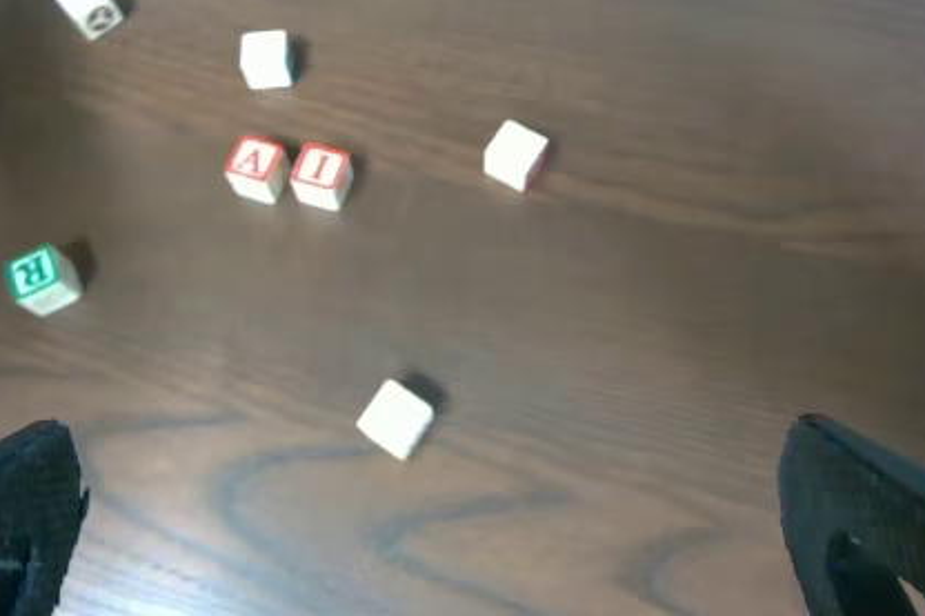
Input: Scanning the camera image from right to left, does the block at (x=259, y=156) show up earlier than the gripper?
Output: no
Input: If x were measured rightward from the left edge, which of the cube at (x=323, y=174) and the image centre would have the higher x, the object or the centre?
Output: the centre
Input: Would lifting the cube at (x=323, y=174) straight up in the picture leave it on the right side of the image?
Output: no
